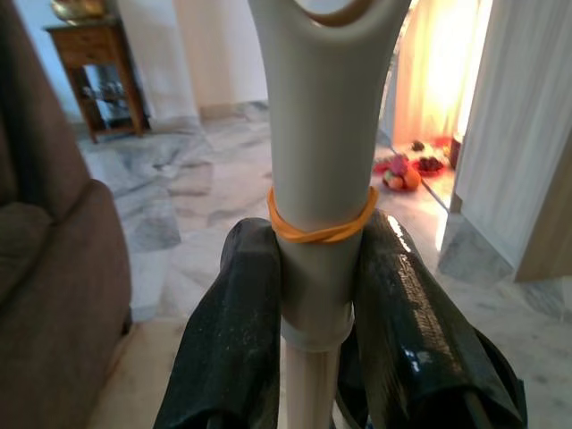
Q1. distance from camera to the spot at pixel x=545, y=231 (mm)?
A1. The depth is 971 mm.

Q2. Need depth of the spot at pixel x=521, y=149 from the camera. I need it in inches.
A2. Maybe 38.7 in.

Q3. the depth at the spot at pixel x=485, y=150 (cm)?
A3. Looks like 114.2 cm.

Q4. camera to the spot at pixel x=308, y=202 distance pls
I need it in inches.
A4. Somewhere near 2.8 in.

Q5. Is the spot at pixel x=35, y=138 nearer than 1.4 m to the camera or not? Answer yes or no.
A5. Yes.

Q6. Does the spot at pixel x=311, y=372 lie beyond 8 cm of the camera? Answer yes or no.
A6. Yes.

